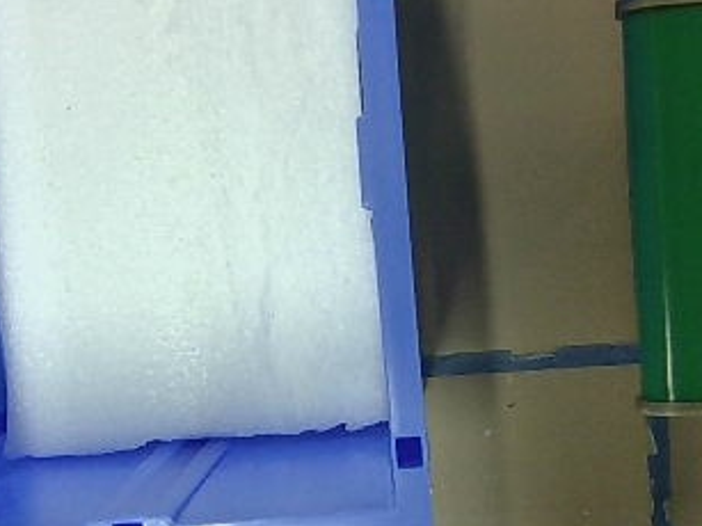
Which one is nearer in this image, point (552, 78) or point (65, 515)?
point (65, 515)

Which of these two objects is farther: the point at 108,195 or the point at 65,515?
the point at 108,195

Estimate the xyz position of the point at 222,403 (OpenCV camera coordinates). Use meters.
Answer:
(-0.055, 0.060, 0.450)

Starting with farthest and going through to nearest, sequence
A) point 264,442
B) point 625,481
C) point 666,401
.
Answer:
1. point 625,481
2. point 264,442
3. point 666,401

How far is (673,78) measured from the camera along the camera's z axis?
1.332 feet

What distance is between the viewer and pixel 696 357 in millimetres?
410

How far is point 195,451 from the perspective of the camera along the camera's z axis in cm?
44.1

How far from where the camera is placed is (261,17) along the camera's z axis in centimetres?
44.5

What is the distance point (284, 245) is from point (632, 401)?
0.172 metres

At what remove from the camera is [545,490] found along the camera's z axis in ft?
1.566

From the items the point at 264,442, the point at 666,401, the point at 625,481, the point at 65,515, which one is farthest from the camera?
the point at 625,481

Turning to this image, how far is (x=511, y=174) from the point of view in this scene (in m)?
0.473

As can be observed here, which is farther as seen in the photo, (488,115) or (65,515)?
(488,115)

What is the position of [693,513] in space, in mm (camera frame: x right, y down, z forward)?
(155, 114, 475)

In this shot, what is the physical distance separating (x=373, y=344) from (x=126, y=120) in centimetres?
14.0

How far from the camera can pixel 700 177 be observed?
40.8 centimetres

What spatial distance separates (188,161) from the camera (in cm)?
44.7

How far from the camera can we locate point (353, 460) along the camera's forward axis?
1.338 feet

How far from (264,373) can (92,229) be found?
9.5cm

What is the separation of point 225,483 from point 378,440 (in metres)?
0.071

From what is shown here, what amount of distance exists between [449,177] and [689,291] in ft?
0.390

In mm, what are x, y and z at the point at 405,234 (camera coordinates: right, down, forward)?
(18, -9, 347)

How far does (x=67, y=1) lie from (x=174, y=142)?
7.4 centimetres
